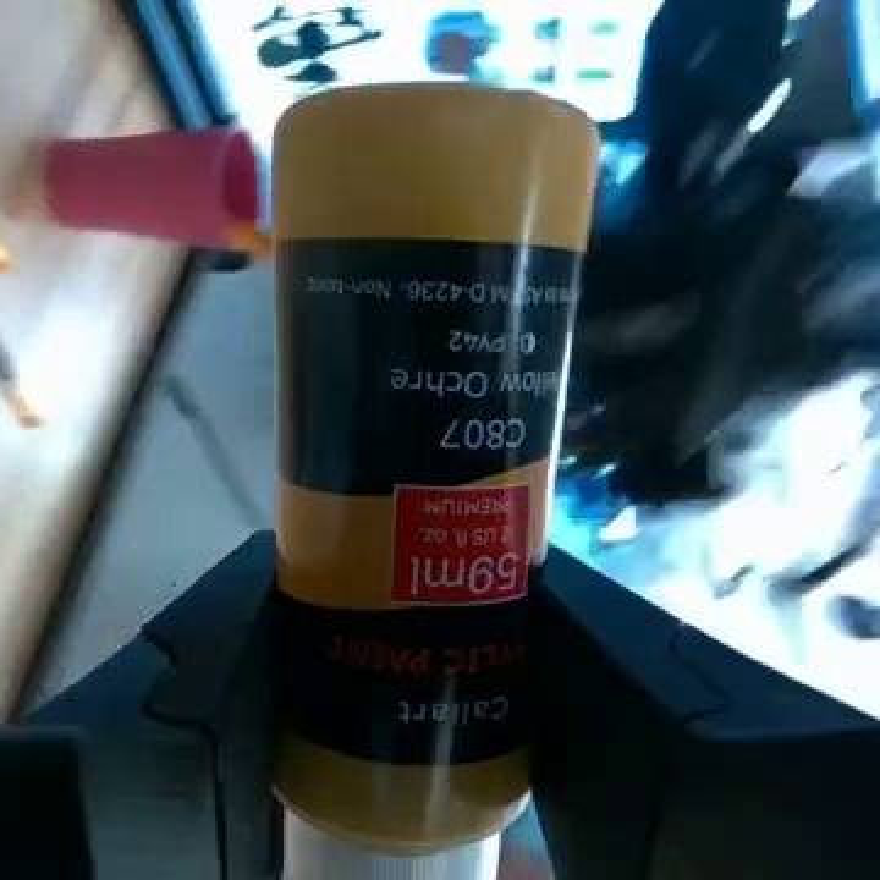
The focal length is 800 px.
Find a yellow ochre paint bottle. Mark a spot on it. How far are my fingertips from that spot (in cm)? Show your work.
Where the fingertips would meet: at (406, 568), depth ≈ 10.9 cm
Yellow ochre paint bottle: at (411, 419), depth ≈ 7.7 cm
Ahead = object depth - fingertip depth = 7.7 - 10.9 = -3.2 cm
Right of the fingertips ≈ -0.3 cm
Down from the fingertips ≈ -2.0 cm
Distance = √(ahead² + right² + down²) = √((-3.2)² + (-0.3)² + (-2.0)²) = 3.8 cm
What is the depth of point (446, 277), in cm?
7.5
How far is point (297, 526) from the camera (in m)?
0.085
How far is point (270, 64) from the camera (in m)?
0.791
